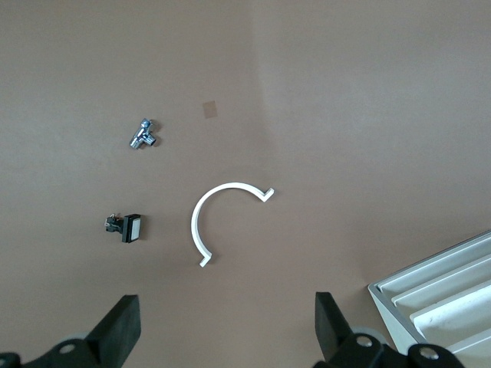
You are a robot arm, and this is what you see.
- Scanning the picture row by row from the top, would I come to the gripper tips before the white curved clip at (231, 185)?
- No.
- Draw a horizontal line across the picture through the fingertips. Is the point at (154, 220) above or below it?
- In the picture, the point at (154, 220) is above the fingertips.
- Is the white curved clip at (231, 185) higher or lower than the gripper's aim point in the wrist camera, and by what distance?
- The TCP, moving up or down in the tool frame to center on the white curved clip at (231, 185), needs to go 0.030m up.
